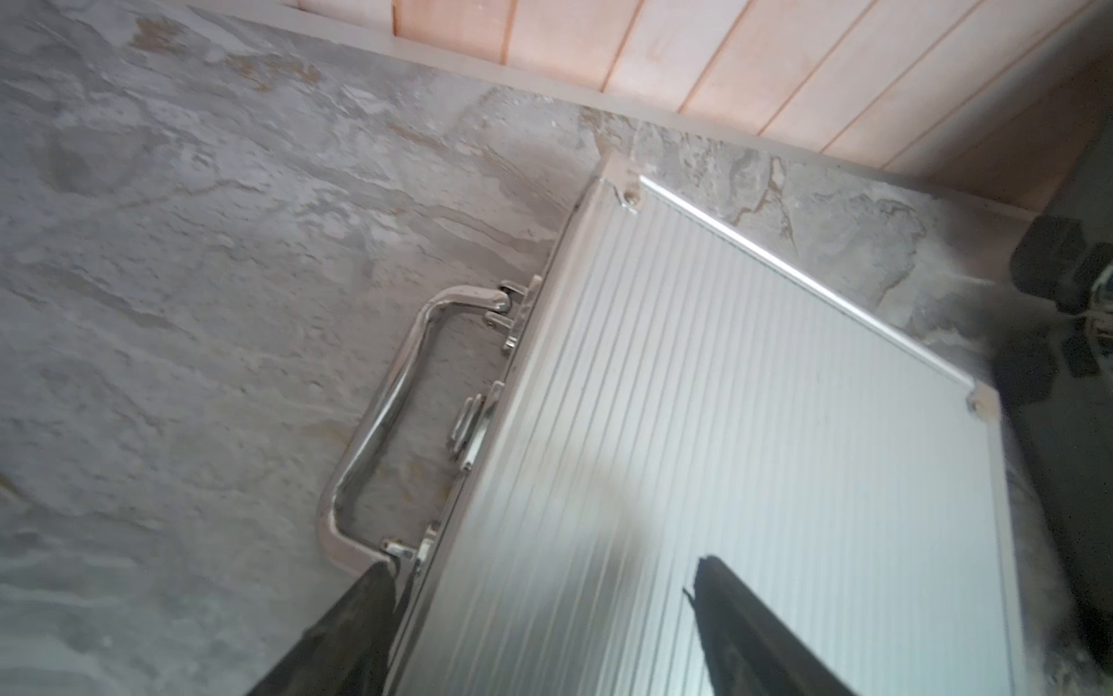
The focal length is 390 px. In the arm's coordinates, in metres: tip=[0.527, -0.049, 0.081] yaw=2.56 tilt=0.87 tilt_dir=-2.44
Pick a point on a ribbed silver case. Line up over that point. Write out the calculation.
Ribbed silver case: pixel (720, 416)
Going straight down, the gripper lands at: (533, 568)
Gap right in the image: about 0.066 m
Gap up in the image: about 0.042 m
Image right, in the arm's axes = (cos(yaw), sin(yaw)) = (cos(2.56), sin(2.56)) = (-0.836, 0.549)
Image up, in the arm's axes = (-sin(yaw), cos(yaw)) = (-0.549, -0.836)
Move = gap right * image right + gap up * image up = 0.066 * (-0.836, 0.549) + 0.042 * (-0.549, -0.836) = (-0.078, 0.001) m
Goal = tip + move = (0.527, -0.049) + (-0.078, 0.001) = (0.449, -0.048) m
Distance to move = sqrt((-0.078)^2 + 0.001^2) = 0.078 m
Already lined up (within 0.02 m)? 0.078 >= 0.02, so no
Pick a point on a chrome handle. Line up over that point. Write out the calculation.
Chrome handle: pixel (465, 298)
Going straight down, the gripper lands at: (533, 568)
Gap right in the image: about -0.019 m
Gap up in the image: about 0.099 m
Image right, in the arm's axes = (cos(yaw), sin(yaw)) = (cos(2.56), sin(2.56)) = (-0.836, 0.549)
Image up, in the arm's axes = (-sin(yaw), cos(yaw)) = (-0.549, -0.836)
Move = gap right * image right + gap up * image up = -0.019 * (-0.836, 0.549) + 0.099 * (-0.549, -0.836) = (-0.038, -0.093) m
Goal = tip + move = (0.527, -0.049) + (-0.038, -0.093) = (0.489, -0.142) m
Distance to move = sqrt((-0.038)^2 + (-0.093)^2) = 0.100 m
Already lined up (within 0.02 m)? 0.100 >= 0.02, so no
